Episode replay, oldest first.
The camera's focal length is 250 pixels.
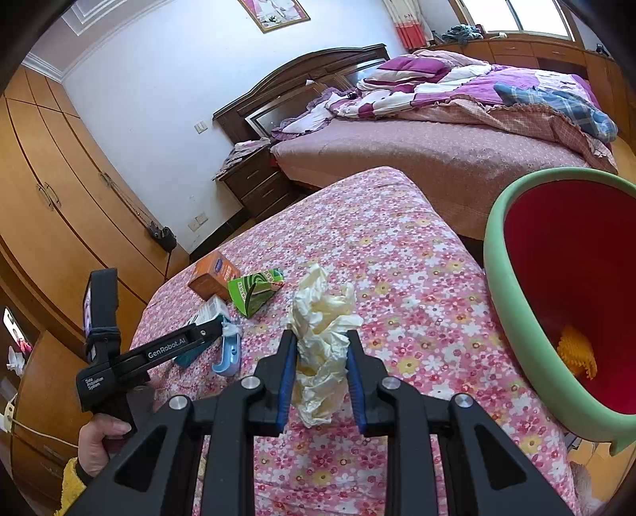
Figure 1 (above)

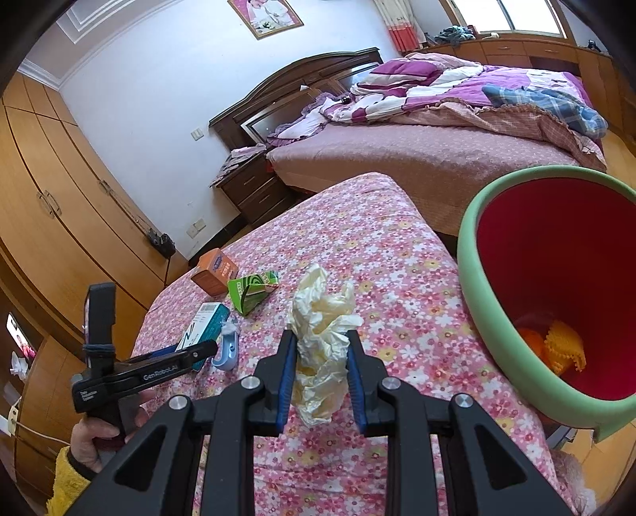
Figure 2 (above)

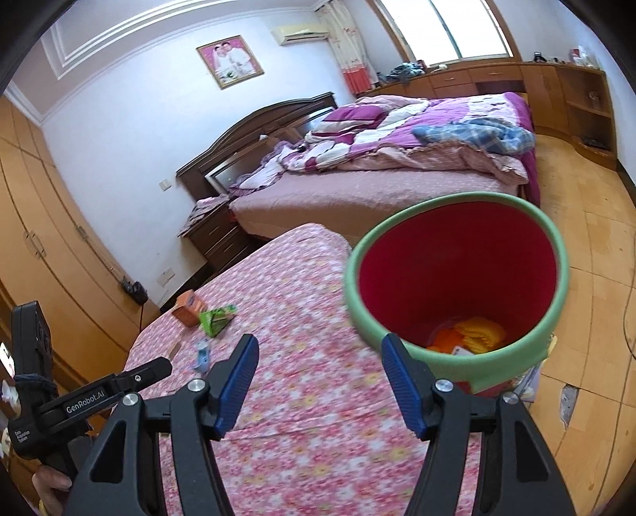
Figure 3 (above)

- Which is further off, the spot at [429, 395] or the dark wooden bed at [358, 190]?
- I'd go with the dark wooden bed at [358, 190].
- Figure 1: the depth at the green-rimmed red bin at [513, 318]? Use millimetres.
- 100 millimeters.
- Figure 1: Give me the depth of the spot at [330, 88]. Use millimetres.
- It's 1753 millimeters away.
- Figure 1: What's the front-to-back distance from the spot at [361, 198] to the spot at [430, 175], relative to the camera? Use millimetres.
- About 313 millimeters.
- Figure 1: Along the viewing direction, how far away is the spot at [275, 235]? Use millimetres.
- The spot at [275, 235] sits about 348 millimeters away.
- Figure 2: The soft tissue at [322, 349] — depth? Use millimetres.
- The soft tissue at [322, 349] sits about 117 millimeters away.
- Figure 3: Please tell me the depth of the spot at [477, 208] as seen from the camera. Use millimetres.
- Roughly 268 millimeters from the viewpoint.
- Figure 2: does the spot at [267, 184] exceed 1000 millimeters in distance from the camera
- Yes.
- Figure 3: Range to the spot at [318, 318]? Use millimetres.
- It's about 272 millimeters away.
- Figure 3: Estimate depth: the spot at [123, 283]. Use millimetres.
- The depth is 1389 millimeters.
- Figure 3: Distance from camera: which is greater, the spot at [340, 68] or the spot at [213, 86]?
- The spot at [340, 68].
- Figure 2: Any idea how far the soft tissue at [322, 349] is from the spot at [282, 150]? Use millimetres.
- That's roughly 1706 millimeters.
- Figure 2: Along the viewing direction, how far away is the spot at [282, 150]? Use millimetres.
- Estimated at 1534 millimeters.
